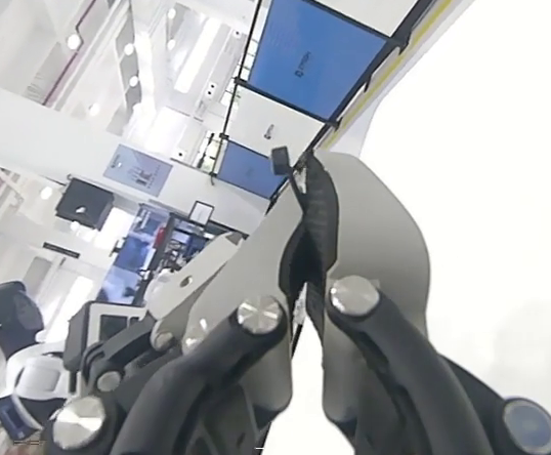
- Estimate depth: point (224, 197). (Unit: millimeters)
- 4684 millimeters.
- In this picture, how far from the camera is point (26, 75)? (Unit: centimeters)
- 526.4 centimeters.
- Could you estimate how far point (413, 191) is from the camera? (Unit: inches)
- 17.6 inches.
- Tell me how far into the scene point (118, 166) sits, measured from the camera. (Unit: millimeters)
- 4419 millimeters.
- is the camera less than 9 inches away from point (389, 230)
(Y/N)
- Y.
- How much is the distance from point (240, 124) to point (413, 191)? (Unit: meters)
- 4.108 meters.
